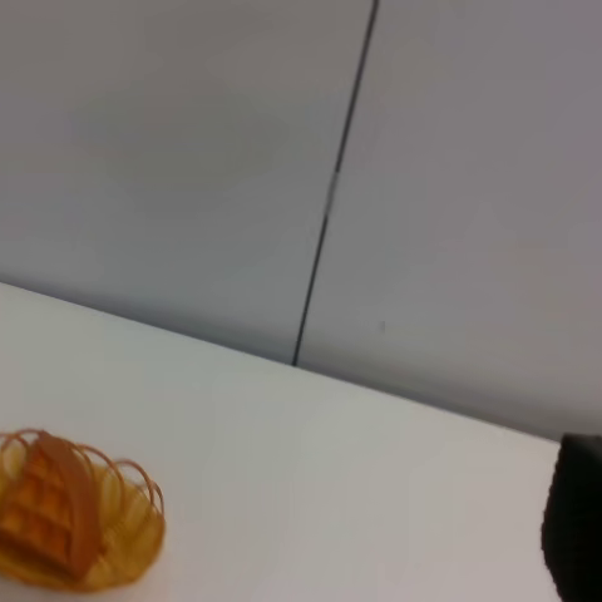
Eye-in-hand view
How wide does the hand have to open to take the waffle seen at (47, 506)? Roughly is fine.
71 mm
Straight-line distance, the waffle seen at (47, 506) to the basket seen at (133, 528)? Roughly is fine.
72 mm
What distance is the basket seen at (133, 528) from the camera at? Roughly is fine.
584 mm
